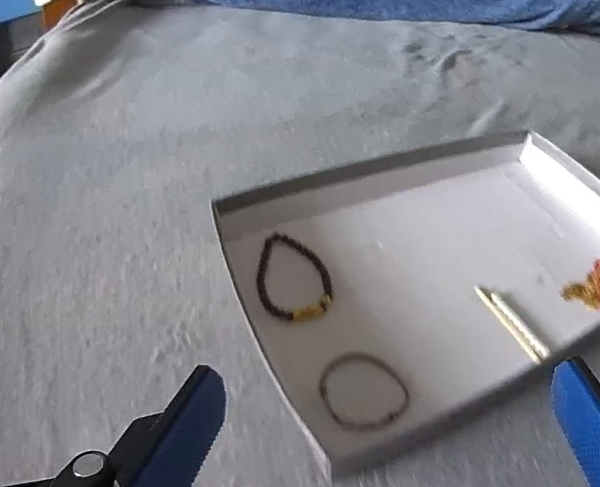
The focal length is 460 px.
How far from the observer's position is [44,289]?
0.933 ft

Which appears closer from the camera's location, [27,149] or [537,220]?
[537,220]

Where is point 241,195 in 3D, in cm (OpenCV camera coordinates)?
(-3.9, -3.2, 30.5)

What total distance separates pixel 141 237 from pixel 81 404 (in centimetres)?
13.5

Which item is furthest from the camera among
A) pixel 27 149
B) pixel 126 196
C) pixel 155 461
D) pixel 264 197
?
pixel 27 149

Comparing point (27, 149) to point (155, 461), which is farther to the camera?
point (27, 149)

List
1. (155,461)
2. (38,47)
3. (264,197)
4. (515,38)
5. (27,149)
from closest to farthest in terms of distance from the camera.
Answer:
(155,461) < (264,197) < (27,149) < (38,47) < (515,38)

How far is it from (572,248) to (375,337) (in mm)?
180

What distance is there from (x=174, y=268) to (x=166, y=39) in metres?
0.494

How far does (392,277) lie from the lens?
0.959ft

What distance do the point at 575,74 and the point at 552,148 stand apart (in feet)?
1.253

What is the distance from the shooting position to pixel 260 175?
385 millimetres

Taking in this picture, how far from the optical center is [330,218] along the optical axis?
1.099 feet

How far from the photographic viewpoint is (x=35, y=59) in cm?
53.0

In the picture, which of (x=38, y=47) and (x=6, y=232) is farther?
(x=38, y=47)

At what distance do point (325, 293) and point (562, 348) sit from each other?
14.4 cm

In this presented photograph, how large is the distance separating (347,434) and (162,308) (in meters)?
0.139

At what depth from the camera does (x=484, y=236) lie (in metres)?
0.319

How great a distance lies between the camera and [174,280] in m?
0.296

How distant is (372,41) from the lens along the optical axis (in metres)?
0.648

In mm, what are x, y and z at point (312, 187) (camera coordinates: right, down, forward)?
(9, -40, 324)

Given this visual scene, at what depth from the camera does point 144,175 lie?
382 mm

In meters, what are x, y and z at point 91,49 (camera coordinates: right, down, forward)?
(-0.322, -0.279, 0.586)
